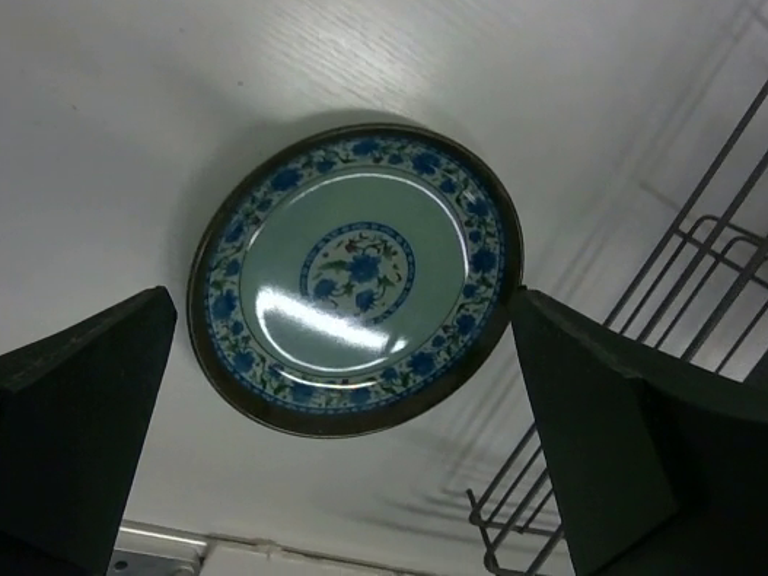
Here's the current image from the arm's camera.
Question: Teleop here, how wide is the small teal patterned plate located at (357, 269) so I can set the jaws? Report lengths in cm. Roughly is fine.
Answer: It measures about 15 cm.

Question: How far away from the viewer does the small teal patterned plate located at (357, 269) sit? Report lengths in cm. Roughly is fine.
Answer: 25 cm, roughly.

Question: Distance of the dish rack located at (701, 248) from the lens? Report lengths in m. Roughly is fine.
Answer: The depth is 0.31 m.

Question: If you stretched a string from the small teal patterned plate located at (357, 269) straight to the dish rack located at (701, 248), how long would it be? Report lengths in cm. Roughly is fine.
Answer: 19 cm or so.

